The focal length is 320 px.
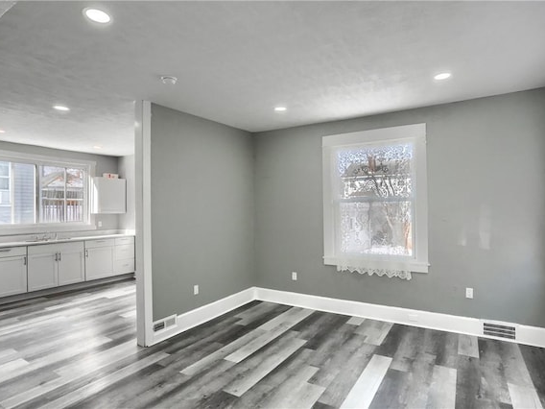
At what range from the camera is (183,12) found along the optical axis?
187 centimetres

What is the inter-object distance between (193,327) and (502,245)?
3538 millimetres

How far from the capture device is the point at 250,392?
2.50 metres

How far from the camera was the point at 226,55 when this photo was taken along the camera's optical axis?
2.42m

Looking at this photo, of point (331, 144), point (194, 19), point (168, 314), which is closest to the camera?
point (194, 19)

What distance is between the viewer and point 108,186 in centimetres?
666

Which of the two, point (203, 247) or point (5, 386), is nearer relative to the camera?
point (5, 386)

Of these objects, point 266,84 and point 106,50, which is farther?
point 266,84

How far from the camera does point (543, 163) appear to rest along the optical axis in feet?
10.4

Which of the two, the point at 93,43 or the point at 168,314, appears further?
the point at 168,314

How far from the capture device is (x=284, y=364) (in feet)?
9.59

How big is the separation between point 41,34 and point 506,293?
4.55 meters

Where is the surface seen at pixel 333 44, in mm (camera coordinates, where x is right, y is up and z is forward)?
(430, 1127, 2282)

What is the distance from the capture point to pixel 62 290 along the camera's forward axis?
5.71 metres

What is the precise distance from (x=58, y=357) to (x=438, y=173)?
4401mm

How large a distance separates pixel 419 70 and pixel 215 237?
9.94 ft

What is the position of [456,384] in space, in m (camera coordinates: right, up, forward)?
(1.45, -1.42, 2.53)

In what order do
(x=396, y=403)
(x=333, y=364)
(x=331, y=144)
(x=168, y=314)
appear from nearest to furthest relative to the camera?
1. (x=396, y=403)
2. (x=333, y=364)
3. (x=168, y=314)
4. (x=331, y=144)

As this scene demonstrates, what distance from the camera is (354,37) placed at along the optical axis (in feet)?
7.18

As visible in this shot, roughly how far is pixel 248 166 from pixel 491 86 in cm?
317

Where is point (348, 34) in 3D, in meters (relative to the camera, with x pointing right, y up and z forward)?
(0.50, 1.13, 2.14)

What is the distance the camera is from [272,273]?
491cm

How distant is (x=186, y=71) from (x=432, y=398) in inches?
125
